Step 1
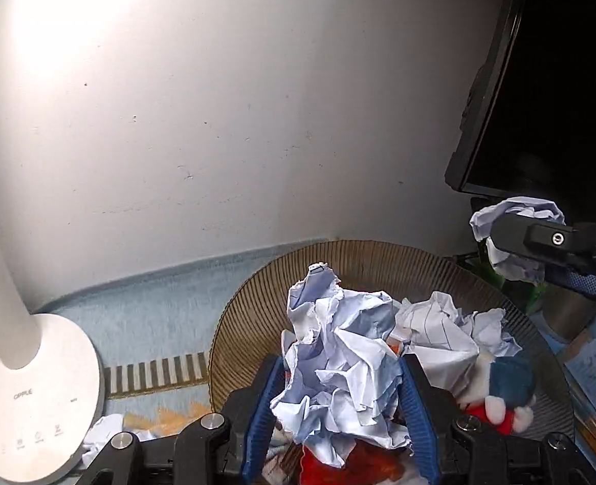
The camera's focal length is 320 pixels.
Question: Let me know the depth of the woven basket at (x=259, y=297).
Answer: 0.225 m.

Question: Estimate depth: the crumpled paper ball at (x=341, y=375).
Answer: 0.098 m.

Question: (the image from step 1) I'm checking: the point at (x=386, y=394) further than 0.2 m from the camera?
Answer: Nope.

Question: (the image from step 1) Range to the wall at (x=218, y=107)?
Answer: 0.224 m.

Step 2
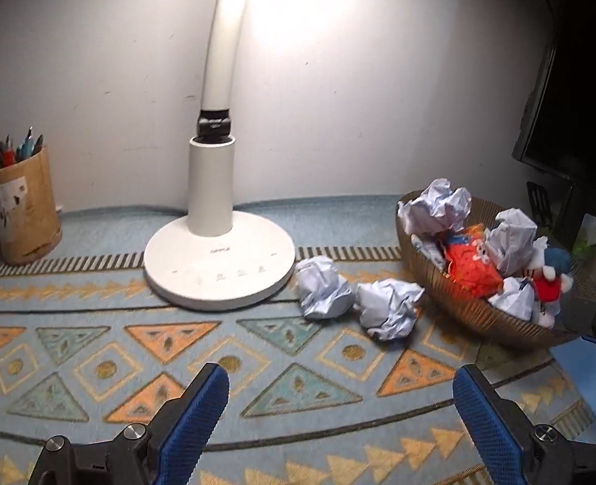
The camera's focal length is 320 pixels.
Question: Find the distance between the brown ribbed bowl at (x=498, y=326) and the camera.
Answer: 0.207 m.

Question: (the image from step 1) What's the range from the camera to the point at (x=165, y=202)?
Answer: 0.249 m.

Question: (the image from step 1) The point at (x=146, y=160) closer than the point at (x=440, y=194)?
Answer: Yep.

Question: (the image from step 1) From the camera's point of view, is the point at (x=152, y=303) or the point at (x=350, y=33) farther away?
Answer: The point at (x=152, y=303).

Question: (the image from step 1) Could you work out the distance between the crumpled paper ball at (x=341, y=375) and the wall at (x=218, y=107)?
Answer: 0.210 m.

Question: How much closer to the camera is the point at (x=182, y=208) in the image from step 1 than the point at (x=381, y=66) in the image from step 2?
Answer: 0.081 m.

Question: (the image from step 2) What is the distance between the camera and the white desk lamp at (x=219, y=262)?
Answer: 0.297 m.

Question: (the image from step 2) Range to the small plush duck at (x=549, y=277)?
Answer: 0.245 m.

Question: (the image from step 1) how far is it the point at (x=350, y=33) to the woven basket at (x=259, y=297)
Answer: 0.226 m.

